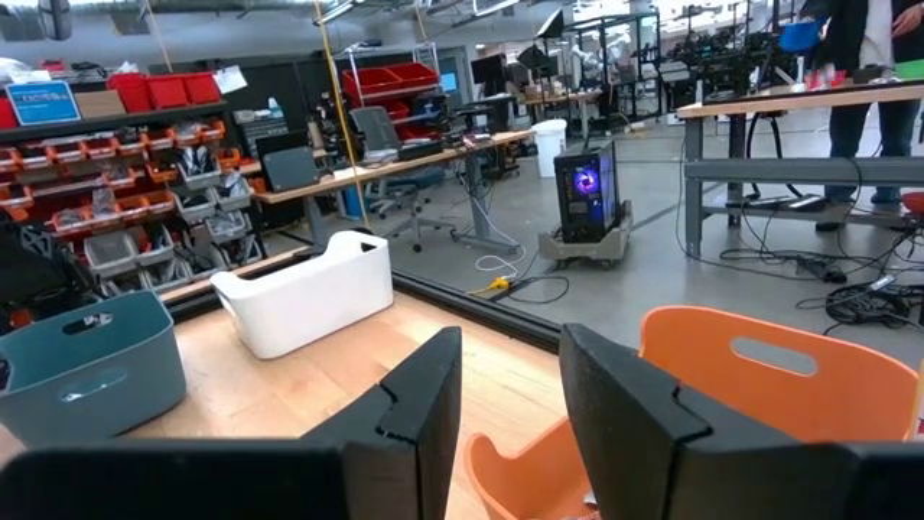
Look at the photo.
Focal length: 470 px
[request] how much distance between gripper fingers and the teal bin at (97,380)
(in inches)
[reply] 17.6 in
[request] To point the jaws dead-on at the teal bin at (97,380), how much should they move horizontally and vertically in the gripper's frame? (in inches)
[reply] 13.0 in left, then 7.1 in down
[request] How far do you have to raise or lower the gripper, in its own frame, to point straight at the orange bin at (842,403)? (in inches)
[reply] 4.1 in down
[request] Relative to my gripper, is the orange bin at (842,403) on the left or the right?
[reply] Right
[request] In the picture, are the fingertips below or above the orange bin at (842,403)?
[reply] Above
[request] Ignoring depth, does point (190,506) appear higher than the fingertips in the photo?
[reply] No
